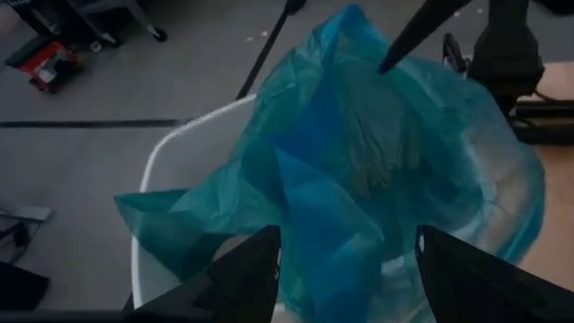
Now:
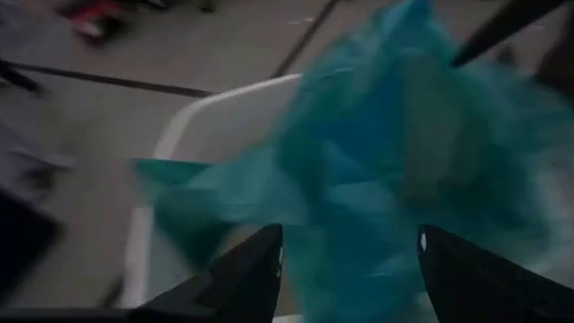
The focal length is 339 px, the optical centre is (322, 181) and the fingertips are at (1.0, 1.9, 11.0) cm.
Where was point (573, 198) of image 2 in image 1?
[491, 166]
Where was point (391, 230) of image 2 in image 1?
[347, 216]
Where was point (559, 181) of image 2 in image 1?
[480, 154]
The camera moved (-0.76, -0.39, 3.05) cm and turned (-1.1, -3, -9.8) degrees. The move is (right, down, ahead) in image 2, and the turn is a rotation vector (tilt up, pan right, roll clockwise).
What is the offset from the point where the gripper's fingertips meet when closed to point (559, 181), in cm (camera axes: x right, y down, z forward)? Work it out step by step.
Match in image 1: (480, 154)
Lens distortion: small
Corrected for the turn = (480, 154) rotated by (1.1, 3, 9.8) degrees = (505, 176)
Shift in x = 505 − 559 = -54 px
Pixels from centre = 505 − 322 = 183 px
Depth = (focal length × move right − pixels from centre × move ahead) ÷ shift = (339 × (-0.76) − 183 × 3.05) ÷ (-54) = (-257.64 − 558.15) ÷ (-54) = -815.79 ÷ (-54) = 15.1 cm
Right of the camera = (x − centre x) × depth ÷ focal length = (559 − 322) × 15.1 ÷ 339 = 10.6 cm
Down from the camera = (y − centre y) × depth ÷ focal length = (181 − 181) × 15.1 ÷ 339 = 0.0 cm
Offset = (right, down, depth) − fingertips = (10.6, 0.0, 15.1) − (1.0, 1.9, 11.0) = (9.6, -1.9, 4.1) cm
Between the fingers? no
